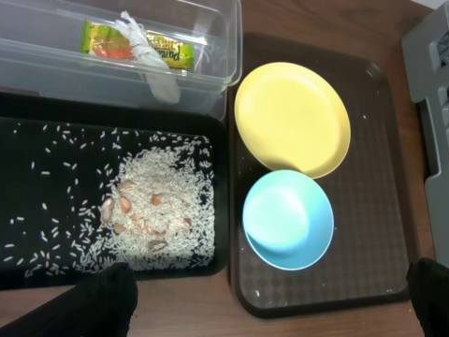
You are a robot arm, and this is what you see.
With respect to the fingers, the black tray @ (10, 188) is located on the left.
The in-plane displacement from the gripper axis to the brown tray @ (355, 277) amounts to 12.1 cm to the right and 25.3 cm down.
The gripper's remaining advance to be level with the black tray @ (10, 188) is 19.5 cm.
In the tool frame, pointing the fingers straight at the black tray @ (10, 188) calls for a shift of 26.4 cm to the left and 8.1 cm down.
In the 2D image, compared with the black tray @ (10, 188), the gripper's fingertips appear lower.
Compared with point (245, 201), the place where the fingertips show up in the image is lower.
